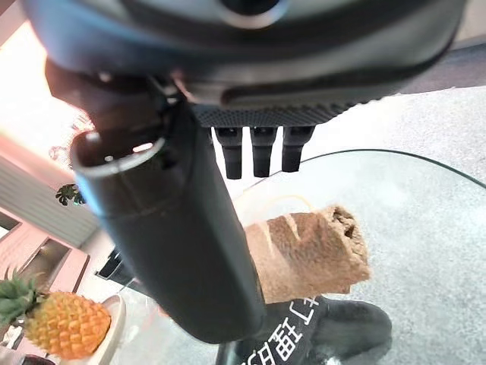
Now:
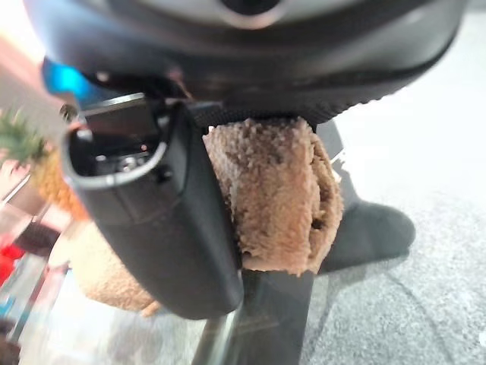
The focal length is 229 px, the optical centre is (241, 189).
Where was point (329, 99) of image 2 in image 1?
on the gripper
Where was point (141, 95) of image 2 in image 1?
on the gripper
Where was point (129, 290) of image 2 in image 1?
out of view
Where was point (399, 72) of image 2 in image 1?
on the gripper
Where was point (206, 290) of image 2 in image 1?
on the gripper
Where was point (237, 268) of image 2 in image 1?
on the gripper
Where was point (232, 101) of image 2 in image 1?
on the gripper
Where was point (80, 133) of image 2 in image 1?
on the gripper
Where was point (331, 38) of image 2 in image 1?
on the gripper
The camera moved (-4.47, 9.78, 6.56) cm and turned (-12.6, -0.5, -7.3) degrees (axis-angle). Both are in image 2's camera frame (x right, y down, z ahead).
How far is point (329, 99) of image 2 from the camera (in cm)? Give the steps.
In image 1: it moves with the camera, so can't triangulate
Depth: about 4.6 cm
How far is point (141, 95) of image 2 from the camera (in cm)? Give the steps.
In image 1: it moves with the camera, so can't triangulate
Depth: about 4.4 cm
